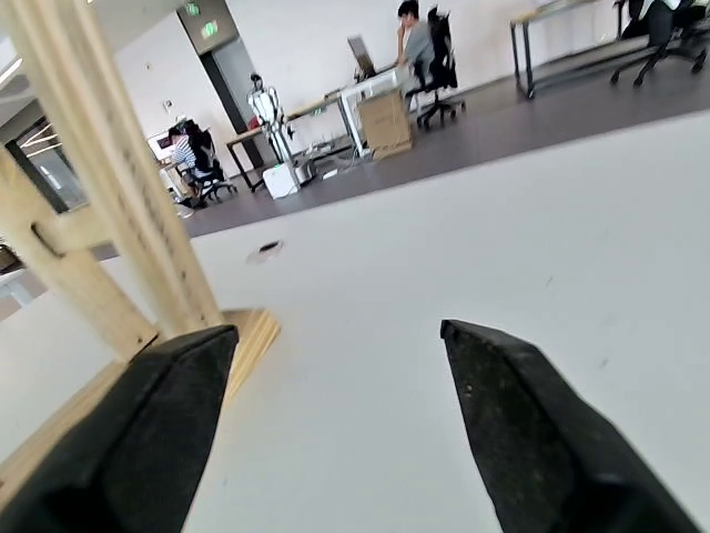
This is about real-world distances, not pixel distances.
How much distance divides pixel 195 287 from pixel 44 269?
115 millimetres

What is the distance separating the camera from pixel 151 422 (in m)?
0.060

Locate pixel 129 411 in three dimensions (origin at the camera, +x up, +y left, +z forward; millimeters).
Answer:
(-20, 37, 57)

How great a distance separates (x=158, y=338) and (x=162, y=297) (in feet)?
0.414

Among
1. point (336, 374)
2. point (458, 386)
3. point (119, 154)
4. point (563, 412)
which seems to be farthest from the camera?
point (336, 374)

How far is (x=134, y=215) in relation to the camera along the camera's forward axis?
7.03 inches

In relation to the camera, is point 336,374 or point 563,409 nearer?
point 563,409

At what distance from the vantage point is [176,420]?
0.224ft

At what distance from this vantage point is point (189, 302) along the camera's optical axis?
0.213m

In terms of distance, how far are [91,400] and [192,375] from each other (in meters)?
0.297

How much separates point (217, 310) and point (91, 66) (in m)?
0.146

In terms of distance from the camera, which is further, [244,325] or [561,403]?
[244,325]

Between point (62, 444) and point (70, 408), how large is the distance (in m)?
0.328

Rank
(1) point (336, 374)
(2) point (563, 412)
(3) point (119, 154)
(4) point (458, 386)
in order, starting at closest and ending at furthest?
1. (2) point (563, 412)
2. (4) point (458, 386)
3. (3) point (119, 154)
4. (1) point (336, 374)

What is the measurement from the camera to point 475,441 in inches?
3.24

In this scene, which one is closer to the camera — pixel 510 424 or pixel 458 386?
pixel 510 424

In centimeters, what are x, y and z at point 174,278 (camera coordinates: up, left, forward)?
(1.0, 10.5, 20.2)

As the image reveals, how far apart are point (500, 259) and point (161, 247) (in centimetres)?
23.7

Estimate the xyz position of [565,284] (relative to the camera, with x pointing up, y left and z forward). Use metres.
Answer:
(0.007, -0.141, 0.221)

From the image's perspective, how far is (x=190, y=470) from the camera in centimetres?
7.3

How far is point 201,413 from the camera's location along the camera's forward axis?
0.259 feet

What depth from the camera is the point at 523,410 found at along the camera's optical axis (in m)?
0.061

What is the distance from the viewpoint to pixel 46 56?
0.459 ft
